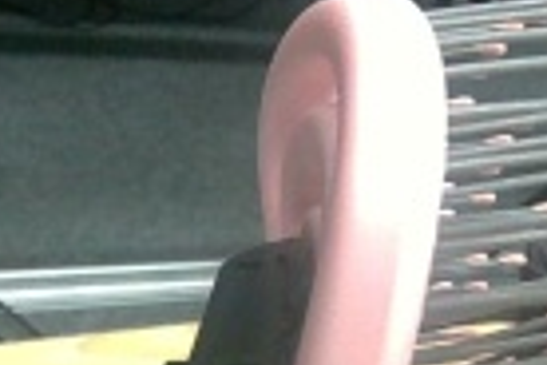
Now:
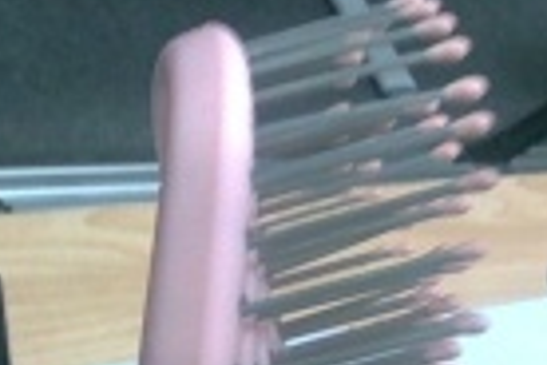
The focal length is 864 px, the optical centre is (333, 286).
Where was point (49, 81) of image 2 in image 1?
[51, 185]
